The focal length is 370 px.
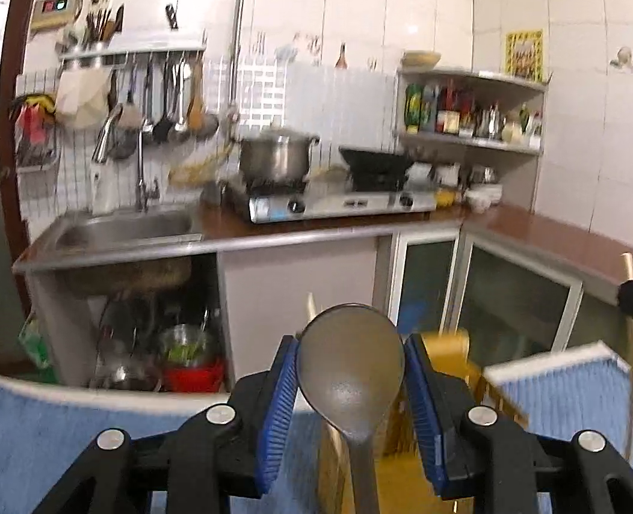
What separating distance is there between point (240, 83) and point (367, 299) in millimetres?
1019

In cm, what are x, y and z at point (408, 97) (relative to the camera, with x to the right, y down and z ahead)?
(45.1, -80.7, 171.4)

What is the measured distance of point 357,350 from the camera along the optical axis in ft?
0.355

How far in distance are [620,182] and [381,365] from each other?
167.4cm

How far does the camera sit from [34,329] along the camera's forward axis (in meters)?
1.054

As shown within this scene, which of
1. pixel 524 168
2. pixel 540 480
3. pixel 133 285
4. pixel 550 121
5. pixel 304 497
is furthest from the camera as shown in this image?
pixel 524 168

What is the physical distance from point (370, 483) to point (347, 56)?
5.806 feet

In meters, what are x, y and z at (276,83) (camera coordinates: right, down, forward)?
(-0.183, -0.742, 1.467)

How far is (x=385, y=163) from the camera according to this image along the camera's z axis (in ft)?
4.414

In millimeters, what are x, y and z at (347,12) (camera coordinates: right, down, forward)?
(121, -1150, 1470)

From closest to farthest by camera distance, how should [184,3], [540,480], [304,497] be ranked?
[540,480] → [304,497] → [184,3]

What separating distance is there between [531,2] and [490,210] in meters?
1.173

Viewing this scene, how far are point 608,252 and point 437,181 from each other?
0.887 m

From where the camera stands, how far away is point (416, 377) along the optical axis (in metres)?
0.091

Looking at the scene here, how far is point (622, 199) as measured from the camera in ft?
3.810

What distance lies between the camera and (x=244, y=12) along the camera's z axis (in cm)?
129.6

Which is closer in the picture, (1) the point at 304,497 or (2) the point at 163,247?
(1) the point at 304,497

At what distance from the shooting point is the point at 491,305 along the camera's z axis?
1.295 meters

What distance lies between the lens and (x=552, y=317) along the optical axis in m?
1.024

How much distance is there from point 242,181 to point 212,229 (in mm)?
299

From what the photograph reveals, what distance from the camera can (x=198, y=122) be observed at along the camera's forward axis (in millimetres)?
1310

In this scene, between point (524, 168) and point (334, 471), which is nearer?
point (334, 471)

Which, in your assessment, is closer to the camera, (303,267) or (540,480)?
(540,480)
